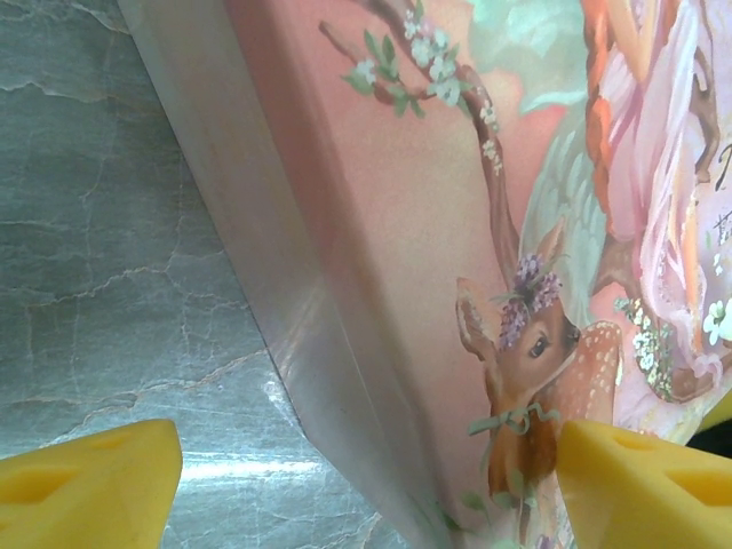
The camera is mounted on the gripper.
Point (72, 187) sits 11.2 centimeters from the camera.
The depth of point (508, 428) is 8.1 centimeters.
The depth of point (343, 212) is 6.1 centimeters.
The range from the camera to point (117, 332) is 12.2 centimeters.
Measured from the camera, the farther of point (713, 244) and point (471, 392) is point (713, 244).
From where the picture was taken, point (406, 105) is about 6.1 centimeters away.
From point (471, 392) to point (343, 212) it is 3.8 centimeters.
